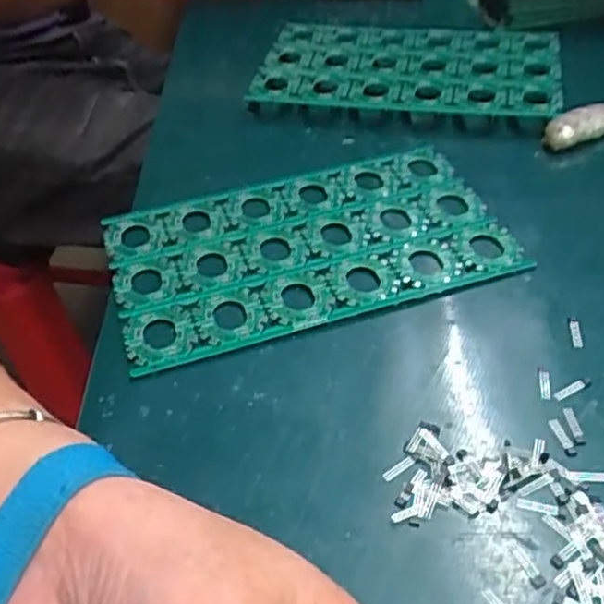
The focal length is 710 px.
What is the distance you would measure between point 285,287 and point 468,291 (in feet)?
0.301

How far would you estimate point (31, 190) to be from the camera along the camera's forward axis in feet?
2.368

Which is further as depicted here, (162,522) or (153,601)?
(162,522)

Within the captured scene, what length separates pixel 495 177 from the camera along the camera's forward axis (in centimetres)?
43.7

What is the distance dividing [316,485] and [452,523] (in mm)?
53

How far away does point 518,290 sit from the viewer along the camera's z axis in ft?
1.152

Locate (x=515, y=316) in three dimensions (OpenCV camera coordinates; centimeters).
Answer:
(10.2, 0.7, 33.7)

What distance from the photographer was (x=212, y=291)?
35.4 cm

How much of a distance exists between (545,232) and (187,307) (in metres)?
0.199

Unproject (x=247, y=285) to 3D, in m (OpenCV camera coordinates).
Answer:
(-0.027, -0.008, 0.356)

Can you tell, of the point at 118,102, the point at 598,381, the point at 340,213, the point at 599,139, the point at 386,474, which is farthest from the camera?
the point at 118,102

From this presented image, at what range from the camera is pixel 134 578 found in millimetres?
163

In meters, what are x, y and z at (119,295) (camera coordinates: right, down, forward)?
(-0.091, -0.003, 0.354)

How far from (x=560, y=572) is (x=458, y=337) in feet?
0.384

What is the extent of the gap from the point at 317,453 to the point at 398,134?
0.261m

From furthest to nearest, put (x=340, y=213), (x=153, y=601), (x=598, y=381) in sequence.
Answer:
1. (x=340, y=213)
2. (x=598, y=381)
3. (x=153, y=601)

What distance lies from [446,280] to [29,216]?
0.547m

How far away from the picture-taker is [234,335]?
0.331m

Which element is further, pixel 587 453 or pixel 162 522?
pixel 587 453

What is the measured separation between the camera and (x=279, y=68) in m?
0.542

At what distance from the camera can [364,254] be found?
374 millimetres

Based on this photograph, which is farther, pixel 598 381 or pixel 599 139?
pixel 599 139

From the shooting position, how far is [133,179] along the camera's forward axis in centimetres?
67.5
